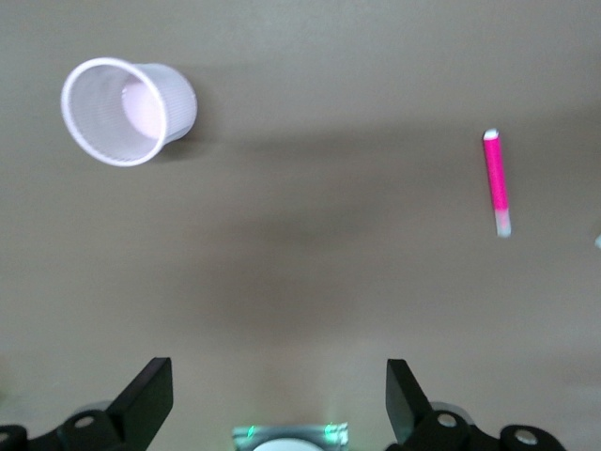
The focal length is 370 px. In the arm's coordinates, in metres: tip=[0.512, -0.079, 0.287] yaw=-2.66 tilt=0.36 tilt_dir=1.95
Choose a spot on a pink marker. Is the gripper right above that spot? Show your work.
Pink marker: pixel (491, 136)
Where the gripper would land: (302, 173)
Gap right in the image ≈ 0.208 m
Gap up in the image ≈ 0.041 m
Image right, in the arm's axes = (cos(yaw), sin(yaw)) = (cos(-2.66), sin(-2.66)) = (-0.886, -0.463)
Image up, in the arm's axes = (-sin(yaw), cos(yaw)) = (0.463, -0.886)
Move = gap right · image right + gap up · image up = 0.208 · (-0.886, -0.463) + 0.041 · (0.463, -0.886) = (-0.165, -0.133) m
Target = tip + move = (0.512, -0.079) + (-0.165, -0.133) = (0.347, -0.212) m
Distance to move = √((-0.165)² + (-0.133)²) = 0.212 m
Lined up (within 0.02 m)? 0.212 ≥ 0.02, so no
